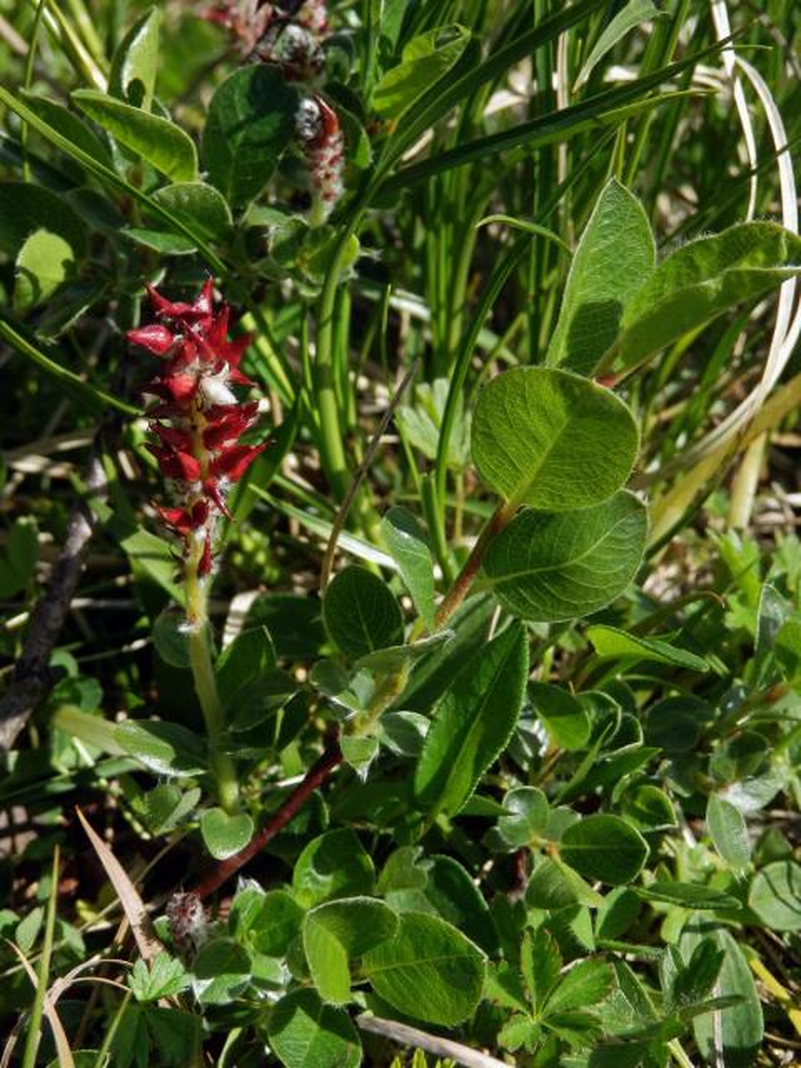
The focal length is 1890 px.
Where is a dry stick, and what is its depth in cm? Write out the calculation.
Pixel: (361, 476)
Endpoints: (321, 588), (418, 359)
Size in the image = √((418 - 321)² + (588 - 359)²) = 249 px
Real size ≈ 4.2 cm
Depth = focal length · real size / size in the image = 1890 · 4.2 / 249 = 31.9 cm
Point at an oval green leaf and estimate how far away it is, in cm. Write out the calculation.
Pixel: (553, 439)
Endpoints: (474, 418), (633, 461)
Size in the image = √((633 - 474)² + (461 - 418)²) = 165 px
Real size ≈ 2.3 cm
Depth = focal length · real size / size in the image = 1890 · 2.3 / 165 = 26.3 cm
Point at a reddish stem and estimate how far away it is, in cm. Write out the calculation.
Pixel: (272, 823)
Endpoints: (201, 898), (341, 750)
Size in the image = √((341 - 201)² + (898 - 750)²) = 204 px
Real size ≈ 3.4 cm
Depth = focal length · real size / size in the image = 1890 · 3.4 / 204 = 31.5 cm
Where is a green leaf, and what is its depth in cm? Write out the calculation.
Pixel: (603, 279)
Endpoints: (571, 369), (631, 194)
Size in the image = √((631 - 571)² + (369 - 194)²) = 185 px
Real size ≈ 2.7 cm
Depth = focal length · real size / size in the image = 1890 · 2.7 / 185 = 27.6 cm
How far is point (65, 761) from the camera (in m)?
0.353
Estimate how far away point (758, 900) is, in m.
0.334
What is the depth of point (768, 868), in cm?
33.8
